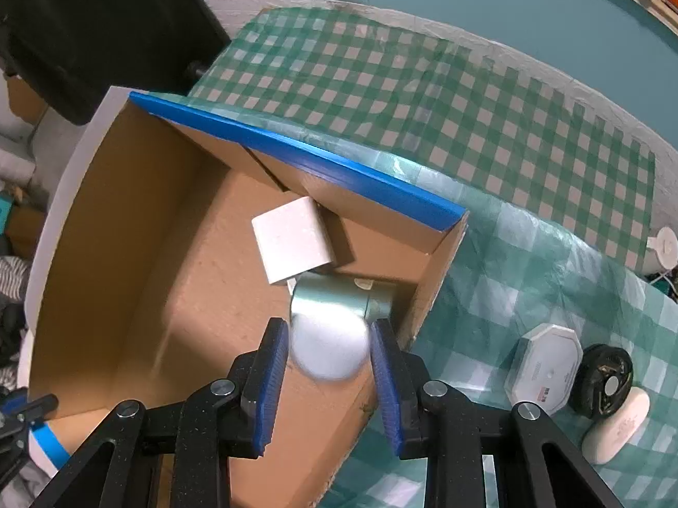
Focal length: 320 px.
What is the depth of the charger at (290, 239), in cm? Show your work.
Real size ≈ 4.8 cm
Endpoints: (259, 250), (324, 228)
Size in the image = √((324 − 259)² + (250 − 228)²) = 69 px
Distance from the camera = focal length × real size / size in the image = 320 × 4.8 / 69 = 22.3 cm
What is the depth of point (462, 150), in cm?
55.4
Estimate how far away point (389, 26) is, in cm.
62.4
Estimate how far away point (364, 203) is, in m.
0.165
